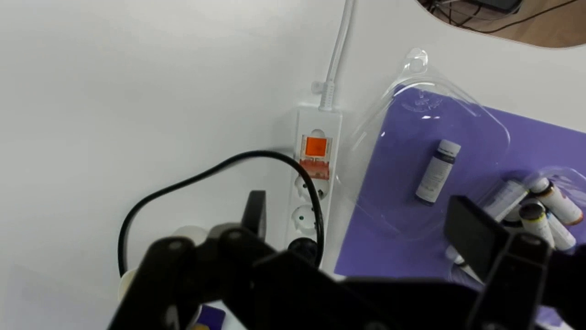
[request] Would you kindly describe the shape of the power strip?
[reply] The power strip is a long, narrow rectangle.
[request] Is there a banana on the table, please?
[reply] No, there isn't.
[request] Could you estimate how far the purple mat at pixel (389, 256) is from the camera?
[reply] 44.9 cm
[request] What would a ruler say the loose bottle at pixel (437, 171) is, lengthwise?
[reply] 7.6 cm
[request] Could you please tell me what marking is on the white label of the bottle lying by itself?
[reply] Small dark printed text
